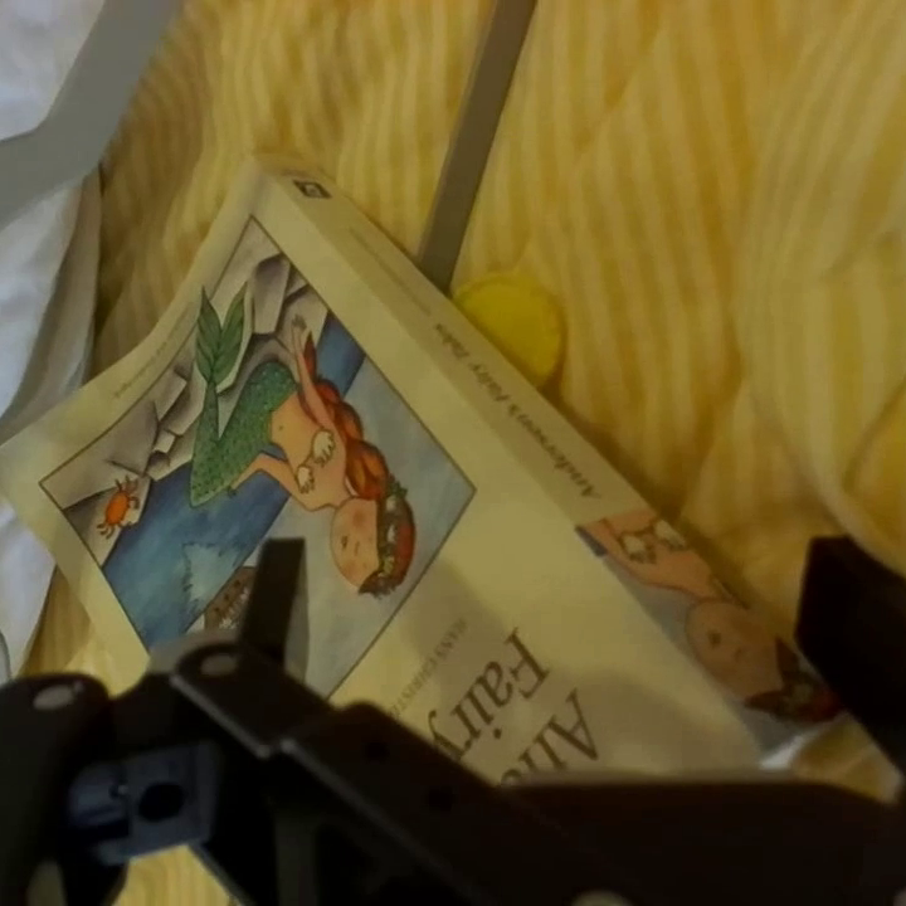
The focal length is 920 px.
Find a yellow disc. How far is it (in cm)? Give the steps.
Location: (511, 310)
Edges: (482, 280), (561, 359)
Apparent size = √((561 − 482)² + (359 − 280)²) = 112 px
Physical size ≈ 2.8 cm
Depth = focal length × physical size / apparent size = 920 × 2.8 / 112 = 23.0 cm
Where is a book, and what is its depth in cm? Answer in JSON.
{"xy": [315, 413], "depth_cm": 21.5}
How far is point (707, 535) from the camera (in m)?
0.193
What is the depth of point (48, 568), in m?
0.289
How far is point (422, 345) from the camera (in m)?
0.200
